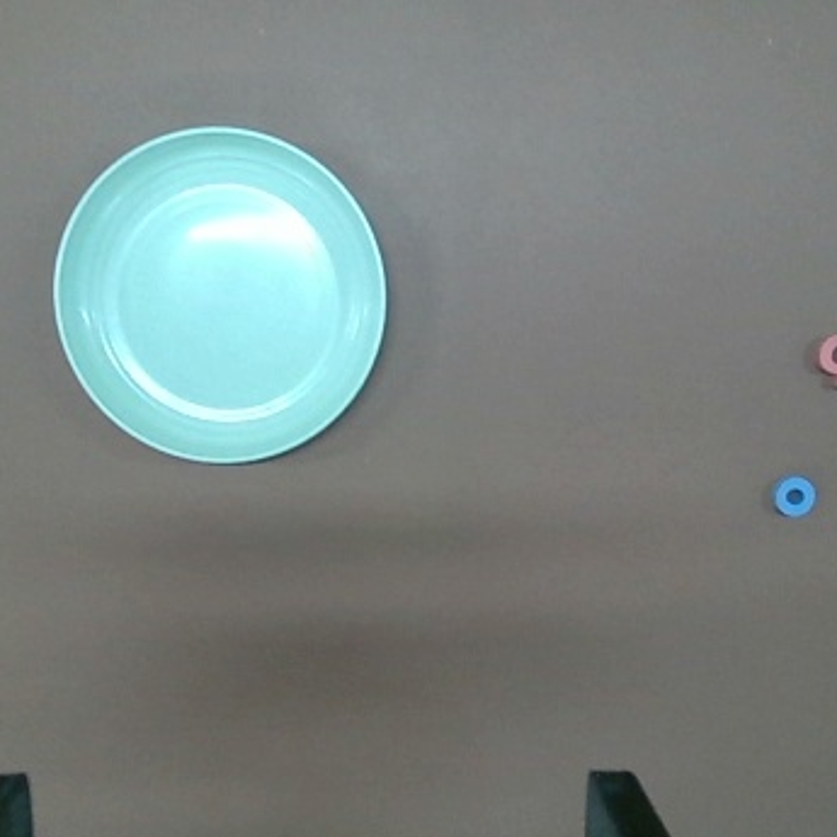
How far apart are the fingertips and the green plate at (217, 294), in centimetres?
44.7cm.
